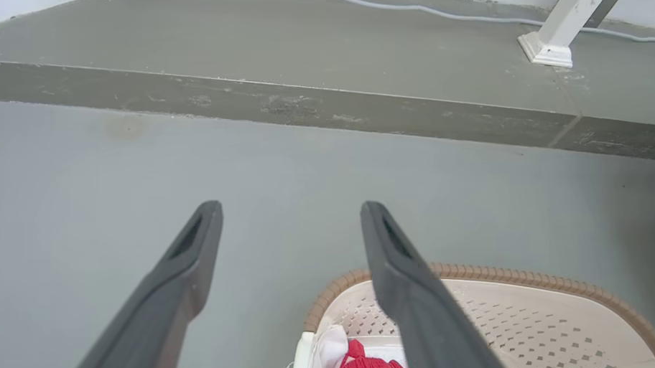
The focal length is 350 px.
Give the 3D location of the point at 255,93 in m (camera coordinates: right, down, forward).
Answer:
(-0.106, -0.133, 0.511)

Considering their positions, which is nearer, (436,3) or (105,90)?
(105,90)

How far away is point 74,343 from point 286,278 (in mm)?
240

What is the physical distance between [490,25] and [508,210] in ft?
1.21

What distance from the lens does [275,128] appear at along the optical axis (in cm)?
55.2

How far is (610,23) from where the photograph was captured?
78.8 centimetres

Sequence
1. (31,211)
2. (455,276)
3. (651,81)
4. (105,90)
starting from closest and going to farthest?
(455,276) → (31,211) → (105,90) → (651,81)

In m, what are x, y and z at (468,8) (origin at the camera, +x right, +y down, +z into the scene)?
(0.270, -0.339, 0.720)

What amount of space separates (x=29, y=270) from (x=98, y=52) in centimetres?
32.5

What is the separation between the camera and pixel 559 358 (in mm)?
354

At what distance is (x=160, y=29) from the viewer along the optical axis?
53.9 cm

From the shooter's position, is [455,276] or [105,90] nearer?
[455,276]

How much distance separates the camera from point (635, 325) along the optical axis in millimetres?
299

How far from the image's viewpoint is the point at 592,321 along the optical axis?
320 mm

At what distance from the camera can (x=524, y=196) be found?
552 mm

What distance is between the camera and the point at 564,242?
51.4 centimetres

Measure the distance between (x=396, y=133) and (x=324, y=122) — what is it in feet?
0.38

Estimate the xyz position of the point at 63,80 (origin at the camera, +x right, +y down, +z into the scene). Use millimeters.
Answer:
(-392, -156, 474)

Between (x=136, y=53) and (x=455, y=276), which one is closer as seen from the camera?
(x=455, y=276)

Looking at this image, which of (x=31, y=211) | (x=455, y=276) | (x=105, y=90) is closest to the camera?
(x=455, y=276)

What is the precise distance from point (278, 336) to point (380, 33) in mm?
508

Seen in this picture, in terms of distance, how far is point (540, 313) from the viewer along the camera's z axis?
1.112ft

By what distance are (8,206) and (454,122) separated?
0.64 m
